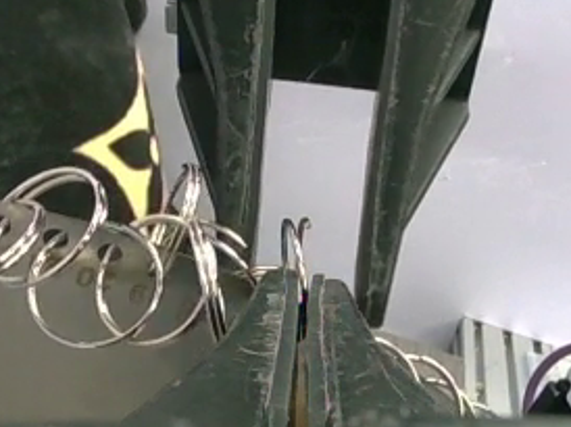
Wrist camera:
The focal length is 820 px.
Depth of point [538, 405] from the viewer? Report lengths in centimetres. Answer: ~47.5 centimetres
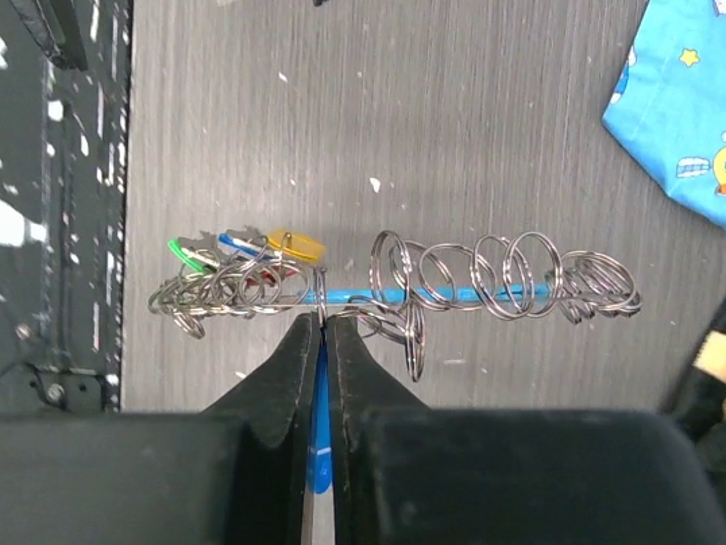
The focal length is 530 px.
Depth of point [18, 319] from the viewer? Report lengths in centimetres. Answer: ~40.8 centimetres
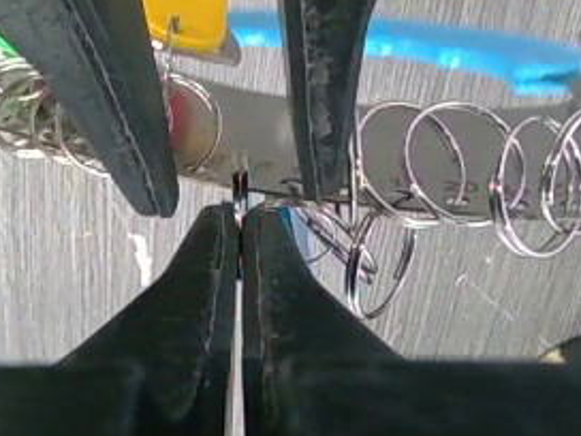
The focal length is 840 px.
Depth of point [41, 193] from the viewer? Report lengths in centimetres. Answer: ~40.1 centimetres
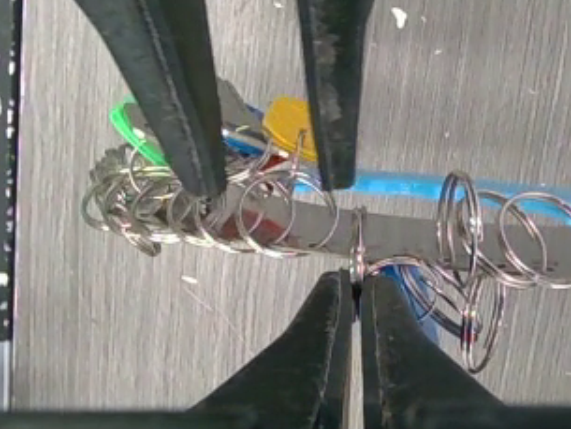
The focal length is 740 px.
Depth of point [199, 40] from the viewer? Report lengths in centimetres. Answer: ~13.0 centimetres
